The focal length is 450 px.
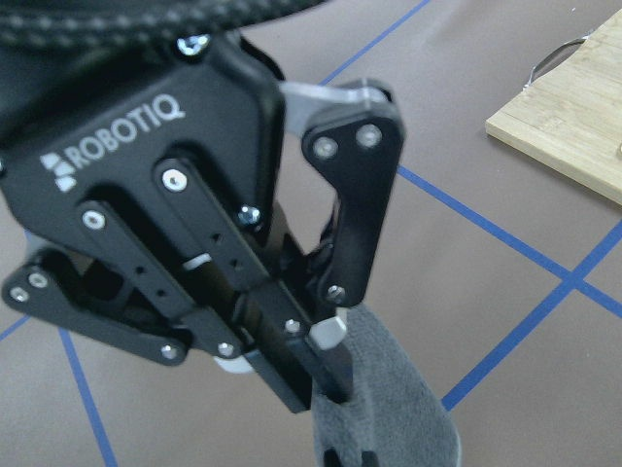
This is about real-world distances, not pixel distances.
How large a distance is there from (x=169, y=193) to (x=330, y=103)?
0.046 meters

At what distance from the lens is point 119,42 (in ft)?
0.284

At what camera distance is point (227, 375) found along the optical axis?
416mm

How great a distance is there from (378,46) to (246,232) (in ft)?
1.886

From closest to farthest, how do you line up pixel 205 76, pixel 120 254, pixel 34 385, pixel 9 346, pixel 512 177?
1. pixel 205 76
2. pixel 120 254
3. pixel 512 177
4. pixel 34 385
5. pixel 9 346

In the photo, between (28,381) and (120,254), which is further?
(28,381)

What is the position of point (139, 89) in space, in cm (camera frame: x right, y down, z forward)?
(-3.9, -3.2, 10.2)

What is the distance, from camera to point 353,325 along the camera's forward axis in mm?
200

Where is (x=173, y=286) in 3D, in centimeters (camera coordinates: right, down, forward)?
(-4.0, 1.6, 13.1)

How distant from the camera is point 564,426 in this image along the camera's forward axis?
308 mm

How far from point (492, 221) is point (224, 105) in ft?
1.191

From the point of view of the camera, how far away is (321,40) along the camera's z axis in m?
0.683

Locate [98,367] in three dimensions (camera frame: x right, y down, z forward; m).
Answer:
(-0.223, 0.141, 0.470)

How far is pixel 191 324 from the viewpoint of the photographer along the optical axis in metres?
0.141

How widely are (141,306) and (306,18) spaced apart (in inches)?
27.26

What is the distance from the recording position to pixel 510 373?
338mm

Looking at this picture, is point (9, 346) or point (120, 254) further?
point (9, 346)

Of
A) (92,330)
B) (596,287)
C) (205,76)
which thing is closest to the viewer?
(205,76)

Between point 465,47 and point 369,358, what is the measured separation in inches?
19.70

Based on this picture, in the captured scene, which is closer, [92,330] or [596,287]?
[92,330]

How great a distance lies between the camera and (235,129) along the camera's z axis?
0.108m

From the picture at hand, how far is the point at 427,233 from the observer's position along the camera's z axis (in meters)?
0.431

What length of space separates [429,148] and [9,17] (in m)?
0.449
